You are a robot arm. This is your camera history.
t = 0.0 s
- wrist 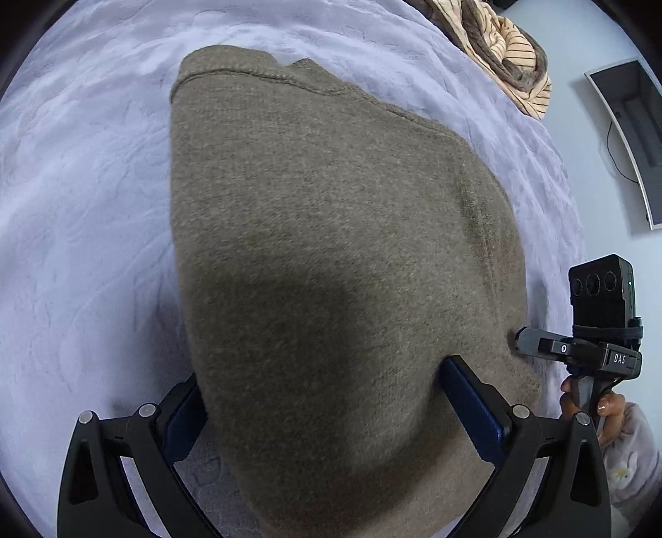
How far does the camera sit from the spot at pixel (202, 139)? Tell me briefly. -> Looks like 7.4 centimeters.
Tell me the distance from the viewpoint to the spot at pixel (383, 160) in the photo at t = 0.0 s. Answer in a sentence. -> Its depth is about 11.8 centimeters.
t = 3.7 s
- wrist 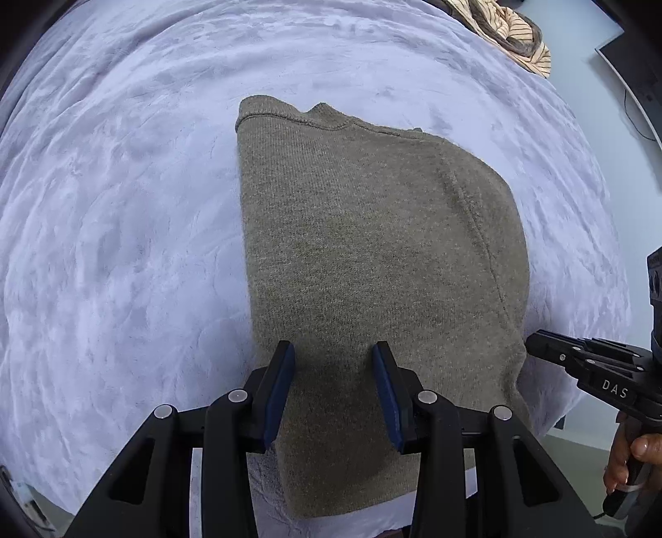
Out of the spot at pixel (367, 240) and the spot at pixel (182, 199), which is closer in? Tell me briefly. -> Looks like the spot at pixel (367, 240).
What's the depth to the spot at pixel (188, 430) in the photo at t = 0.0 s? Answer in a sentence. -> I'd estimate 6.8 centimeters.
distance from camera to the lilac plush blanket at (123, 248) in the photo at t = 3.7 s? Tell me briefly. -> 15.6 centimeters from the camera.
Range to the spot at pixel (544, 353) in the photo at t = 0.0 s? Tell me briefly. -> 12.7 centimeters, roughly.
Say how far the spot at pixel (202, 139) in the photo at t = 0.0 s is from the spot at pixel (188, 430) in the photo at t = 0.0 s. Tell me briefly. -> approx 10.5 centimeters
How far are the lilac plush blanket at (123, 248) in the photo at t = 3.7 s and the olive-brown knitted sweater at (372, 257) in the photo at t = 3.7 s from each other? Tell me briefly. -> Estimated: 19.4 centimeters.
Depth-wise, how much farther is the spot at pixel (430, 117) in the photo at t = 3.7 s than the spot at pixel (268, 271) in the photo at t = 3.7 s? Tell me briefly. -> Roughly 11.9 centimeters farther from the camera.
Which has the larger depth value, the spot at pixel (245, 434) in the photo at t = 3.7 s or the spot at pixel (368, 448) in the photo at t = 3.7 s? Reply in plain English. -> The spot at pixel (368, 448) in the photo at t = 3.7 s.
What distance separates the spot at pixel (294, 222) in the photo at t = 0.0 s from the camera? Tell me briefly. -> 8.3 centimeters.
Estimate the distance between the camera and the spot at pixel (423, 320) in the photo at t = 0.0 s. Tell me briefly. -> Approximately 10.2 centimeters.
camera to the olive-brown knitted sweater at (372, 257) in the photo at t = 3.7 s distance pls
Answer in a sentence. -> It's roughly 14.1 centimeters from the lens.
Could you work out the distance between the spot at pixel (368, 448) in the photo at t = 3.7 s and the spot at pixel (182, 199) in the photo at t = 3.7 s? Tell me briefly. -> Best guess: 22.4 centimeters.
